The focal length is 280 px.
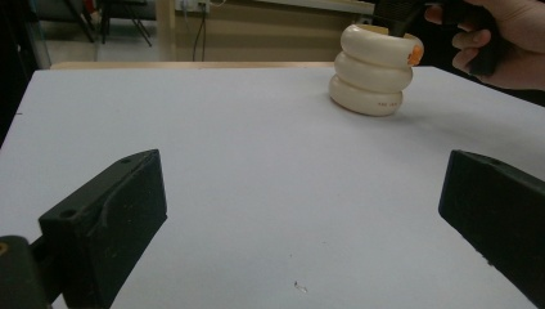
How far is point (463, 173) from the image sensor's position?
0.089 metres

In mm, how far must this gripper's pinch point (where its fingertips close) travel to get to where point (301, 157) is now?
152

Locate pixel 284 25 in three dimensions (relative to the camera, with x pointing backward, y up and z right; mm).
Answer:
(-1631, 759, 71)

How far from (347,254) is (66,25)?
415.7 centimetres

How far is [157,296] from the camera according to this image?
139mm

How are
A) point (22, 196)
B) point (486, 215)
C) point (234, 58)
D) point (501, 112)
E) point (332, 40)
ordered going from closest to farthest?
point (486, 215) < point (22, 196) < point (501, 112) < point (234, 58) < point (332, 40)

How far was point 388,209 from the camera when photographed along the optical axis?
0.219m

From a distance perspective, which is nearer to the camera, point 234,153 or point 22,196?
point 22,196

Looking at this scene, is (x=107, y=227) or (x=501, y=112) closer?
(x=107, y=227)

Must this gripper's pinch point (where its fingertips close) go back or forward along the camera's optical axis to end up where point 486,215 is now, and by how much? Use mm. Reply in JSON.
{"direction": "back", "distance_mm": 30}

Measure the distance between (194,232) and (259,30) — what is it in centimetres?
161.3

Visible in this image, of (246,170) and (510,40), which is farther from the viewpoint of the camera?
(510,40)

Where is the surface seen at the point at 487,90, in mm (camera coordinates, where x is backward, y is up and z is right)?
(-570, 132, 443)

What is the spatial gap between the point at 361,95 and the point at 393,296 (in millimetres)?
256

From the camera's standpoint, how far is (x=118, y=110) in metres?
0.285

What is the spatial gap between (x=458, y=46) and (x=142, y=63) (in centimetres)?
46.8

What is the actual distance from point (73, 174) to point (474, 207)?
0.235m

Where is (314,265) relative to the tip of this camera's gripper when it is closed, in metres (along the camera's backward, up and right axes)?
(-0.055, -0.064, 0.015)

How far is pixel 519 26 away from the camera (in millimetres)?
280

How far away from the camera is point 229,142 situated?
0.266m

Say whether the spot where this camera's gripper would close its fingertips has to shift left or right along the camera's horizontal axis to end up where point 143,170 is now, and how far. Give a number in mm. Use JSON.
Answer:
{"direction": "left", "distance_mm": 46}

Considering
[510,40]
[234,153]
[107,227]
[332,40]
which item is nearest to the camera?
[107,227]

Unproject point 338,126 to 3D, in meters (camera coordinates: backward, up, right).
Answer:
(-0.330, 0.033, 0.078)

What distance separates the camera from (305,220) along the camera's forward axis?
0.196 meters

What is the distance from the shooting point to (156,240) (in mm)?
166

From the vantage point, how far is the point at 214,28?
150.5 centimetres

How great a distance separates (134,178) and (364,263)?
150mm
